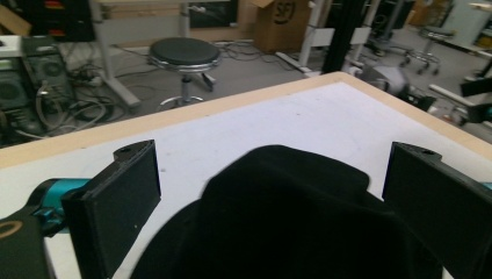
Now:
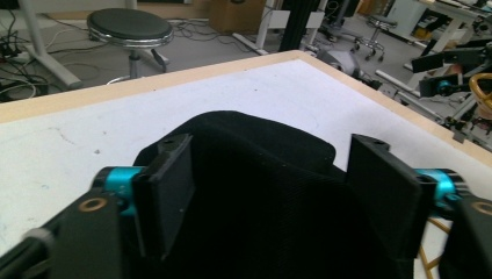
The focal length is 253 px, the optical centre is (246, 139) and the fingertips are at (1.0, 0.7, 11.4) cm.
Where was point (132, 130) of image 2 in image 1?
[190, 152]
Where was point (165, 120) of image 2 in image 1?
[217, 143]
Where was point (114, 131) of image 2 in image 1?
[175, 153]
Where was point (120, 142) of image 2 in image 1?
[180, 162]
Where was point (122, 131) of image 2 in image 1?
[182, 153]
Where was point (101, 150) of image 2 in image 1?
[166, 169]
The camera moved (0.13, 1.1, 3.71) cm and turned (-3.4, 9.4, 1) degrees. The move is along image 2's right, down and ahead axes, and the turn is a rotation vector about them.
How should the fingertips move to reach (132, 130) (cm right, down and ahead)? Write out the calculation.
Match in image 1: (190, 152)
Lens distortion: small
Without the rotation = (190, 152) rotated by (3.4, -9.4, -1) degrees = (145, 139)
Disparity in x = 145 - 132 = 13 px
Pixels from centre = 145 - 246 = -101 px
Depth = (focal length * move right - pixels from centre * move ahead) / disparity = (253 * 0.13 - (-101) * 3.71) / 13 = (32.89 - (-374.71)) / 13 = 407.6 / 13 = 31.4 cm
Right of the camera = (x - centre x) * depth / focal length = (132 - 246) * 31.4 / 253 = -14.1 cm
Down from the camera = (y - centre y) * depth / focal length = (130 - 139) * 31.4 / 253 = -1.1 cm
From the fingertips = (right, down, depth) - fingertips = (-14.1, -1.1, 31.4) - (1.0, 0.7, 11.4) = (-15.1, -1.8, 20.0) cm
Between the fingers? no
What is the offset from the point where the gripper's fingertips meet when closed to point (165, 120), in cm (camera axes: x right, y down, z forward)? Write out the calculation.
Match in image 1: (217, 143)
Lens distortion: small
Without the rotation = (217, 143) rotated by (3.4, -9.4, -1) degrees = (174, 129)
Disparity in x = 174 - 165 = 9 px, too small to triangulate
Depth by eye: about 35.1 cm
Right of the camera = (x - centre x) * depth / focal length = (165 - 246) * 35.1 / 253 = -11.2 cm
Down from the camera = (y - centre y) * depth / focal length = (120 - 139) * 35.1 / 253 = -2.6 cm
From the fingertips = (right, down, depth) - fingertips = (-11.2, -2.6, 35.1) - (1.0, 0.7, 11.4) = (-12.2, -3.3, 23.7) cm
Between the fingers? no
